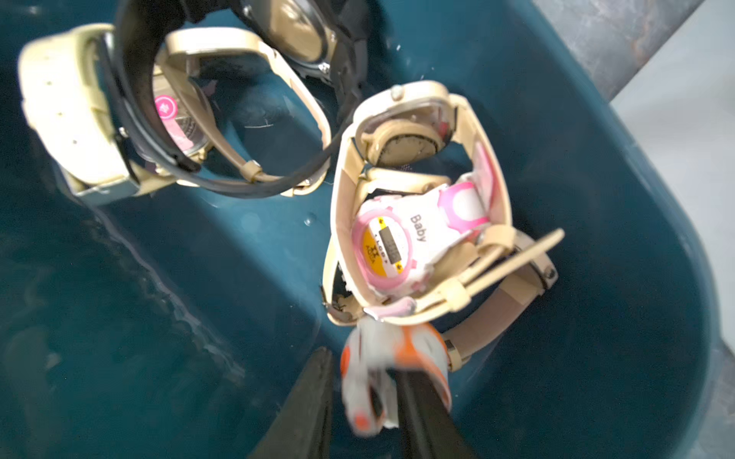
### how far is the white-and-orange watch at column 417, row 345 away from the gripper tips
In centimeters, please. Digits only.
2.9

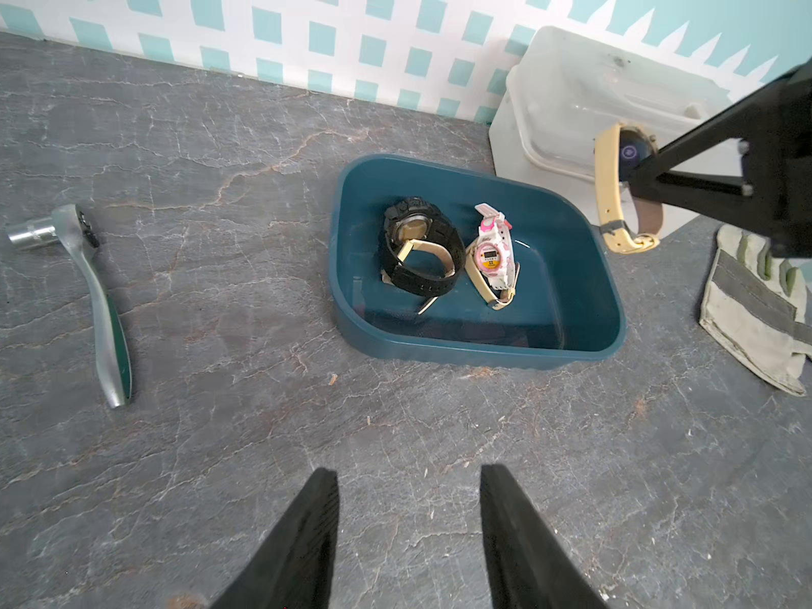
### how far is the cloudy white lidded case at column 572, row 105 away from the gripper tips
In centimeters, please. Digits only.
34.3

